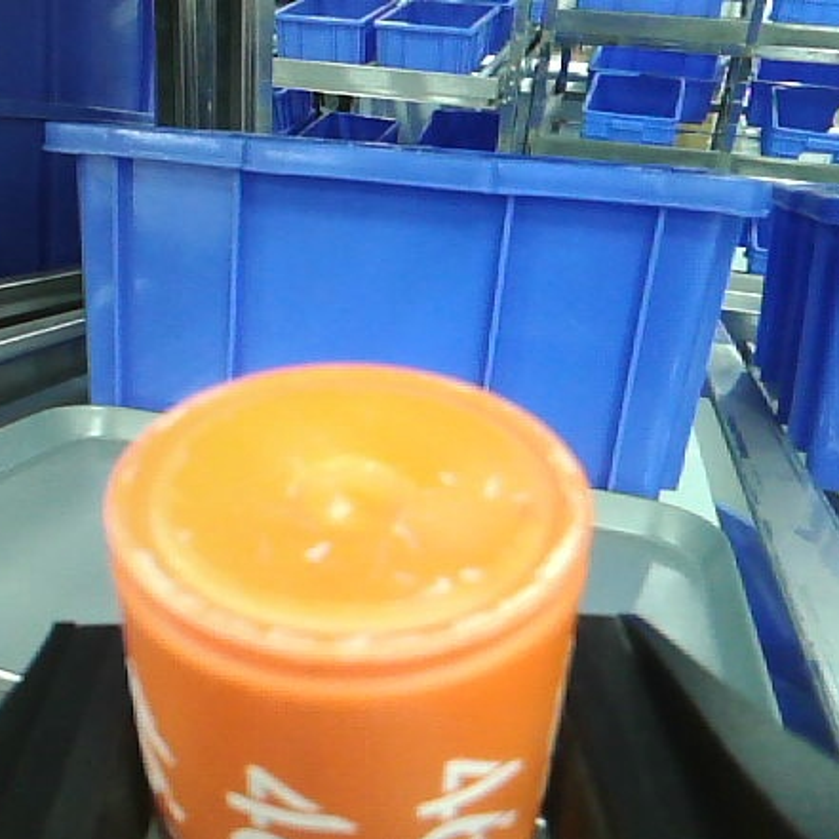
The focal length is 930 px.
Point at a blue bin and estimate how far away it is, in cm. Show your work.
Location: (459, 265)
Edges: (86, 246), (709, 338)
Apparent size = sqrt((709 - 86)^2 + (338 - 246)^2) = 630 px
Actual size ≈ 32.4 cm
Distance from the camera = focal length * actual size / apparent size = 930 * 32.4 / 630 = 47.8 cm
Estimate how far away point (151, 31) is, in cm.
95.1
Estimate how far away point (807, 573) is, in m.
0.381
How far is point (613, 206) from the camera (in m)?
0.422
